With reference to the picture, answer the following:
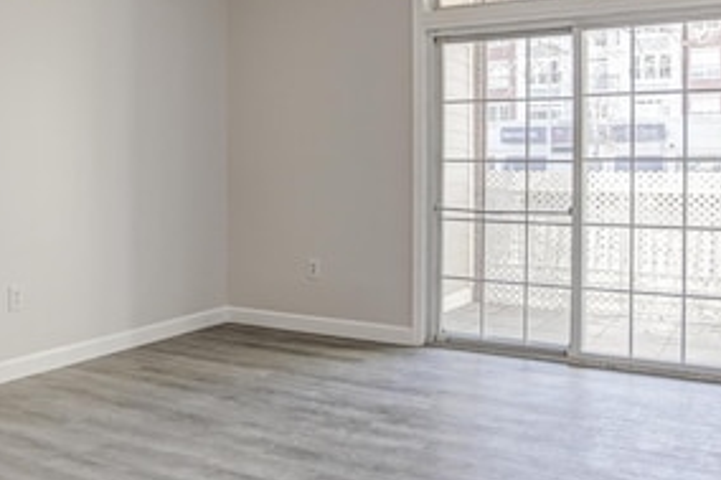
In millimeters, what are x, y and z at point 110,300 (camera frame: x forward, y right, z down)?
(4921, -1605, 389)

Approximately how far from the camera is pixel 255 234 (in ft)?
19.5

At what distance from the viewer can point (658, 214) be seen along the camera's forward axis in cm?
496

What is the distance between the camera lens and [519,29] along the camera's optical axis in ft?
16.9

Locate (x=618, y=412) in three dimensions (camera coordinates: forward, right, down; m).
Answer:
(4.13, 1.20, 0.81)

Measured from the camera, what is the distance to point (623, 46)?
195 inches

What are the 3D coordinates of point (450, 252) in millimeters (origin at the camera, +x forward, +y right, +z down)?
(5526, 573, 72)

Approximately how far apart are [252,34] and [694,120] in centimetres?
297

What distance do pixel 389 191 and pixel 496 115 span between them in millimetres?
850

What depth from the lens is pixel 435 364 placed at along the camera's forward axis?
16.3 feet

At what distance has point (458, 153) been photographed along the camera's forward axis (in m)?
5.44

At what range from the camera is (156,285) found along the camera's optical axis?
5.33 metres

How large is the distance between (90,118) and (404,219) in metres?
2.18

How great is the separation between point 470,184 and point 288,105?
142 cm

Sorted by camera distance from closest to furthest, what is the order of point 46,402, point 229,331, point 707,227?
point 46,402 < point 707,227 < point 229,331

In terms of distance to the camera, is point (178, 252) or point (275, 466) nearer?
point (275, 466)

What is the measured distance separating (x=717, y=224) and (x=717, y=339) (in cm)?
65

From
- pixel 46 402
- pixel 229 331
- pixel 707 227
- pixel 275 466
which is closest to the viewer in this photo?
pixel 275 466

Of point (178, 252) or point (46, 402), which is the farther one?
point (178, 252)

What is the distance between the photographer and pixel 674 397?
445 centimetres

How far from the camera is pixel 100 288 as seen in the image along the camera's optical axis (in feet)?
15.8

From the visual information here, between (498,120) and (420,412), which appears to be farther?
(498,120)

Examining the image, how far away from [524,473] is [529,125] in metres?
2.56
